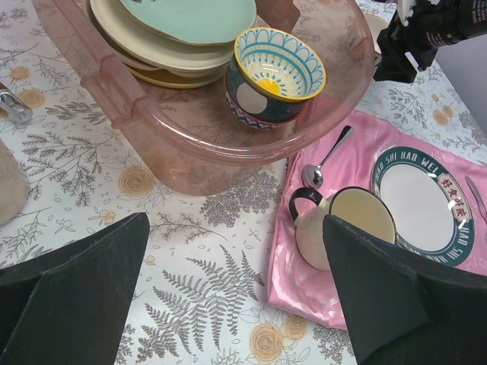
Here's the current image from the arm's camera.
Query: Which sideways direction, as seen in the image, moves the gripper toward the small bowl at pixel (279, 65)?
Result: right
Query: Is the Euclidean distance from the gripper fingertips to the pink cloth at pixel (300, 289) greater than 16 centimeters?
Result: yes
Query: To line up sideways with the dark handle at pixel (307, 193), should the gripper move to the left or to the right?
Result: right
